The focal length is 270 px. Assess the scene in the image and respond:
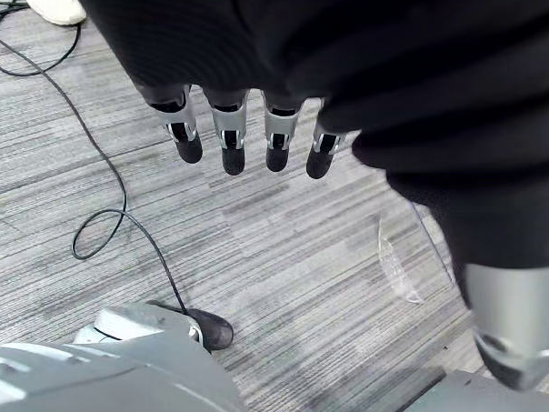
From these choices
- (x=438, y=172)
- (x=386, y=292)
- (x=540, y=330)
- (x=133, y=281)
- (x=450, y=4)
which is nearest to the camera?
(x=450, y=4)

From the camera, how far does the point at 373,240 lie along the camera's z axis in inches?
26.38

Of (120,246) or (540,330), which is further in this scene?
(120,246)

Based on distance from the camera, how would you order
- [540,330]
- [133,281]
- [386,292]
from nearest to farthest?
1. [540,330]
2. [133,281]
3. [386,292]

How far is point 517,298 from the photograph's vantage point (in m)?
0.080

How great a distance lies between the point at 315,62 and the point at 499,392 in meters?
0.718

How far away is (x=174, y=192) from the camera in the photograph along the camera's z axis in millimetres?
581

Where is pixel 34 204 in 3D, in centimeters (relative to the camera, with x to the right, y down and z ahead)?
(-43.5, -0.3, 51.3)

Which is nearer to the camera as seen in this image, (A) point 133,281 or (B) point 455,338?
(A) point 133,281

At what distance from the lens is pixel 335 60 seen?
5.9cm

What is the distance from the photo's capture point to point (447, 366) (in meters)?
0.643

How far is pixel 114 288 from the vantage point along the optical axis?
1.693 feet

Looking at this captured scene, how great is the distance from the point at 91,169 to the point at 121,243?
15.6cm

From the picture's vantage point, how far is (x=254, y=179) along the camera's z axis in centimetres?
63.2

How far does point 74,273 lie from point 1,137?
0.941 ft

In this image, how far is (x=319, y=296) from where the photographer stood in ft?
1.995

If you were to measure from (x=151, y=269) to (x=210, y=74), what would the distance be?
530 mm

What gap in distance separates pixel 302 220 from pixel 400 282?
11.40 inches

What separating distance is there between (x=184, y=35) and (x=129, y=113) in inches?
24.07

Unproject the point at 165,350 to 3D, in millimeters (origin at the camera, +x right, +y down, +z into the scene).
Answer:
(-97, 130, 246)

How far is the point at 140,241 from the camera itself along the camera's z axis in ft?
1.783

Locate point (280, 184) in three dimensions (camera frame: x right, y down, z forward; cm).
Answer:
(1.4, -5.1, 64.4)

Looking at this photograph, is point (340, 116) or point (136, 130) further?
point (136, 130)
